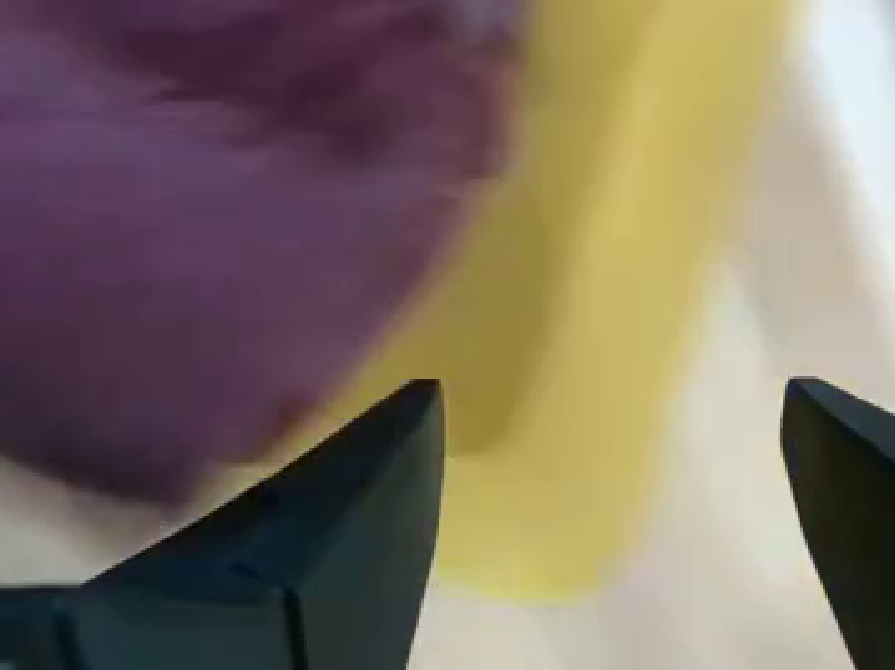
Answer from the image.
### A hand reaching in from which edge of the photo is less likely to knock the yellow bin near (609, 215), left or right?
Left.

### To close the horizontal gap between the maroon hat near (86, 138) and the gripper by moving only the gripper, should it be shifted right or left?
Left.

